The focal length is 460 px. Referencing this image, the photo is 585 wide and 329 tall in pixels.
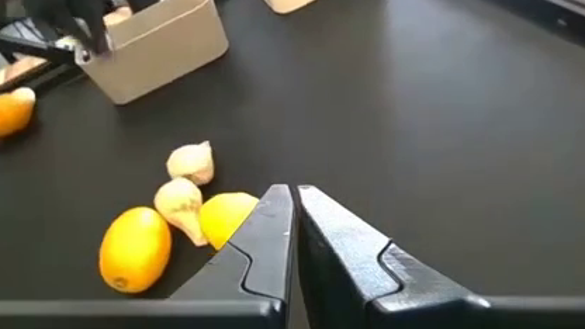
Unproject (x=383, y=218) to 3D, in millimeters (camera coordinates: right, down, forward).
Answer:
(71, 42, 372)

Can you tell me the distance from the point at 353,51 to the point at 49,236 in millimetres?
390

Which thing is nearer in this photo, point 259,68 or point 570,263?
point 570,263

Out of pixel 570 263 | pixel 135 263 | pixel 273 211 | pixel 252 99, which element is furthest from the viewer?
pixel 252 99

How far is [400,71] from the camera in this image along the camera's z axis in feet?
1.57

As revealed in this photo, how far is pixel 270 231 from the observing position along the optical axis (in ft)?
0.27

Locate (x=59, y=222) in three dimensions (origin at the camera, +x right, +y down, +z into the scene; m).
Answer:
(-0.252, 0.063, 0.483)

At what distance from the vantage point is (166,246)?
1.267 feet

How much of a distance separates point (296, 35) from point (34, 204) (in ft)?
1.24

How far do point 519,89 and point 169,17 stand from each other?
48.4cm

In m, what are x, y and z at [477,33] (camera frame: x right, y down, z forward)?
(0.191, -0.137, 0.481)

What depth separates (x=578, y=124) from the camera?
375 millimetres

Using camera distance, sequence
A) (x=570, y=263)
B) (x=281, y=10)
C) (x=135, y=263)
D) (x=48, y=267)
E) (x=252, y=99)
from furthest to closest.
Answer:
(x=281, y=10)
(x=252, y=99)
(x=48, y=267)
(x=135, y=263)
(x=570, y=263)

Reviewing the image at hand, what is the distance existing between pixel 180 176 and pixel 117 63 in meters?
0.21

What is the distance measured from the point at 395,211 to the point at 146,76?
37.2cm

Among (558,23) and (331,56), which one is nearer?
(558,23)

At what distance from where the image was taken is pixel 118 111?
1.963ft

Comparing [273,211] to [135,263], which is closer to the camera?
[273,211]

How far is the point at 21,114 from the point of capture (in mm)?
625

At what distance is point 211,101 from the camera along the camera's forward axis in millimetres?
546

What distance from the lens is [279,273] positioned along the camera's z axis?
67 mm

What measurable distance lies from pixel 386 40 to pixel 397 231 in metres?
0.25

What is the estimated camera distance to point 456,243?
342mm
